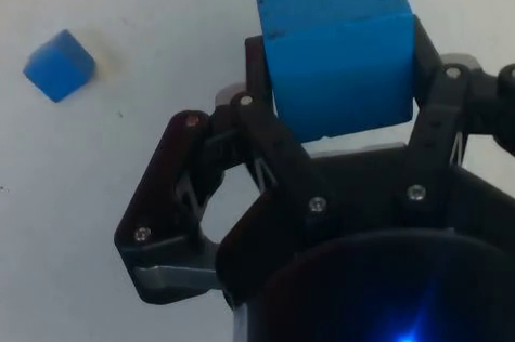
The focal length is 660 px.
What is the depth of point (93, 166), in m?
0.486
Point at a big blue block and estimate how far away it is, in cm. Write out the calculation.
Location: (322, 93)
Edges: (266, 58), (412, 29)
Size in the image = √((412 − 266)² + (58 − 29)²) = 149 px
Physical size ≈ 4.3 cm
Distance from the camera = focal length × physical size / size in the image = 660 × 4.3 / 149 = 19.0 cm
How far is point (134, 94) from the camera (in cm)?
45.4
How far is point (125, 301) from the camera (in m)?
0.556
